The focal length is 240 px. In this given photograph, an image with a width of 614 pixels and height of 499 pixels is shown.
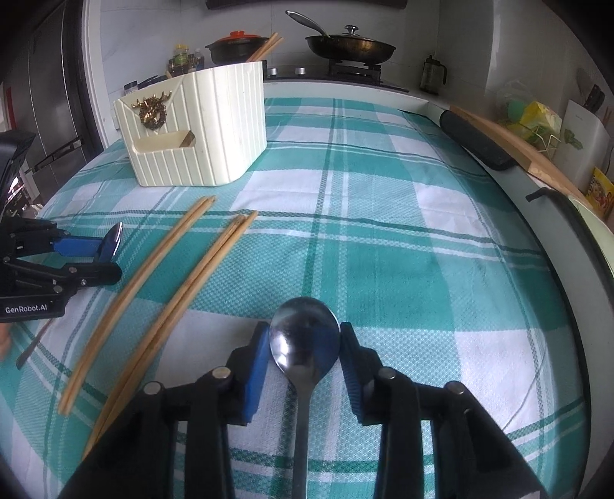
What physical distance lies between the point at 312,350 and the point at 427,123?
0.593m

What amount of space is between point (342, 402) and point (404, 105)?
26.20 inches

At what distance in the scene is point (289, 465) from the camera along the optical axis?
0.082 metres

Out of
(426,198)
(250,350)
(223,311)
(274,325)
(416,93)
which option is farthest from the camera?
(416,93)

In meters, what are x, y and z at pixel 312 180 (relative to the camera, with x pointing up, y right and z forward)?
(0.087, 0.009, 0.231)

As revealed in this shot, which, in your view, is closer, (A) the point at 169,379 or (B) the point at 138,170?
(A) the point at 169,379

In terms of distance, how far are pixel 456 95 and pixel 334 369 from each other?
102.8cm

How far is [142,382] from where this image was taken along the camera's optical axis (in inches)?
4.05

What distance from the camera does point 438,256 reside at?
166 millimetres

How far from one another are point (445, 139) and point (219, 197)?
45.8 centimetres

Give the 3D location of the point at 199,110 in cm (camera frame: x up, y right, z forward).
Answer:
(13.8, -9.2, 16.2)

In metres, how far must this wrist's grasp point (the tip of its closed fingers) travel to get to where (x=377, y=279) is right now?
0.060

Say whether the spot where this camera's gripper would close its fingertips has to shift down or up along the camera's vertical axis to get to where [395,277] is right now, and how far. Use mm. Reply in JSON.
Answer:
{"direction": "up", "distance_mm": 28}

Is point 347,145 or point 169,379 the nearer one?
point 169,379

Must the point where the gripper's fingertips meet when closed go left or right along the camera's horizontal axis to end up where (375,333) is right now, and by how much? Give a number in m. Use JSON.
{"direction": "right", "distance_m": 0.041}

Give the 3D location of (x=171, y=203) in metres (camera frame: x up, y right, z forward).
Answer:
(0.065, -0.138, 0.213)

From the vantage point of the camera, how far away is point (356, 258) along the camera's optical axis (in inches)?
6.48

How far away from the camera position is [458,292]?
143 mm

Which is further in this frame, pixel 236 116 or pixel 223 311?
pixel 236 116

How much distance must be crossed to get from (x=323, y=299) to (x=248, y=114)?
0.686 ft

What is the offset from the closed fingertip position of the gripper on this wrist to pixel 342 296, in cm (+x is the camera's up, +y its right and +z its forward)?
(1.7, 2.3, 1.5)

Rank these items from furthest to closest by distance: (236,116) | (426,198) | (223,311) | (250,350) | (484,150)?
(484,150) → (426,198) → (236,116) → (223,311) → (250,350)

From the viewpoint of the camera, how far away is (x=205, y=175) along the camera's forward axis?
8.54 inches

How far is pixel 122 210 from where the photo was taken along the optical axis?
0.211 metres

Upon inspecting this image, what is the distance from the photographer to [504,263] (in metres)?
0.161

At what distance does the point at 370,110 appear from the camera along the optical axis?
460 millimetres

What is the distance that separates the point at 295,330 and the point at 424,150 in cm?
35.6
